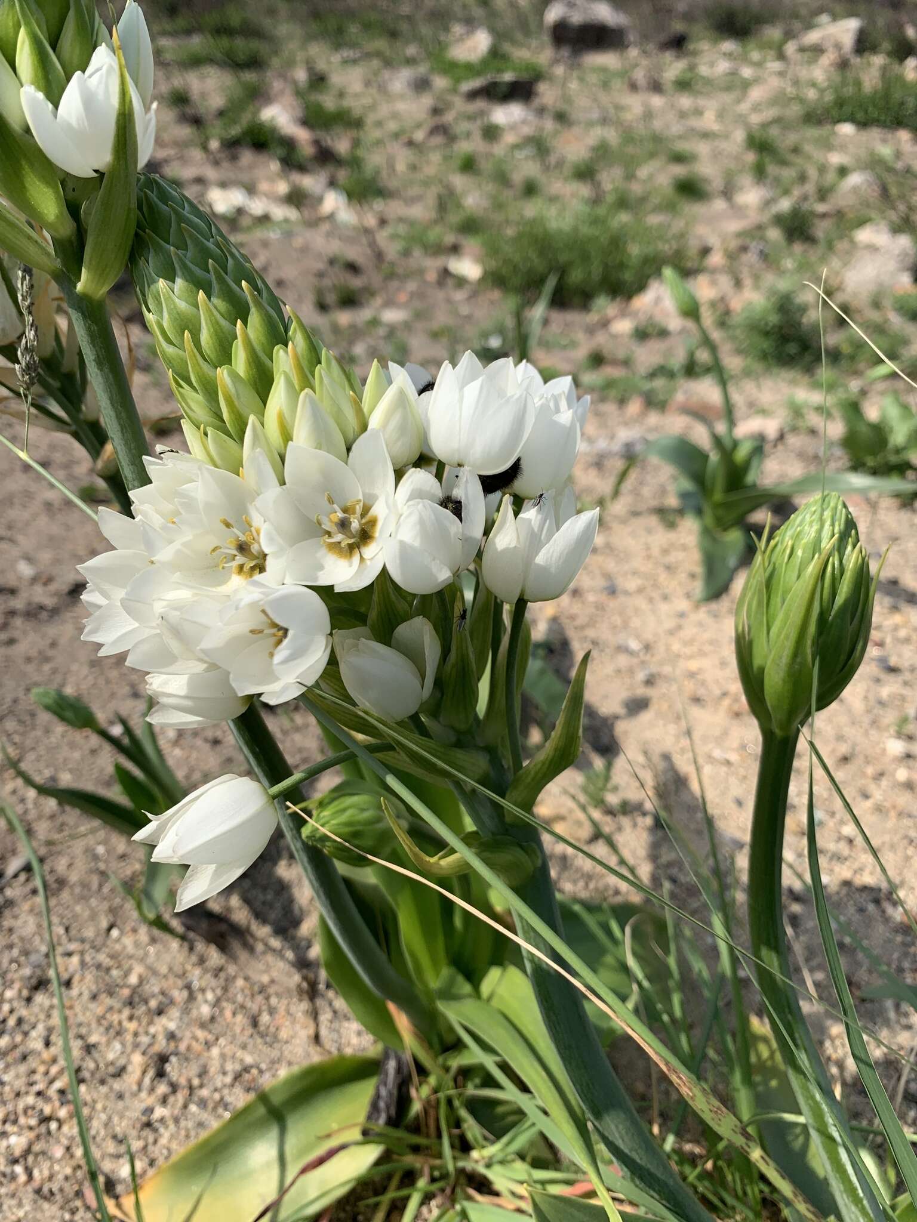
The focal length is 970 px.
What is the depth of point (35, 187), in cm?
21.6
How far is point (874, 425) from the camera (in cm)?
75.2
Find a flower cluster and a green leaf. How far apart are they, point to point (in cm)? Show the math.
Flower cluster: pixel (338, 531), depth ≈ 20.6 cm
Green leaf: pixel (114, 200), depth ≈ 21.4 cm
Offset in the image plane ≈ 8.9 cm
Depth offset = 21.4 - 20.6 = 0.8 cm
Total distance = √(offset in the image plane² + depth offset²) = √(8.9² + 0.8²) = 8.9 cm
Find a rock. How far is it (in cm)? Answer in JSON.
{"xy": [248, 204], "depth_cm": 148.7}
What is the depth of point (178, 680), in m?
0.21
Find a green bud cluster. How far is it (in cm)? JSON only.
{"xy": [236, 341], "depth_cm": 20.6}
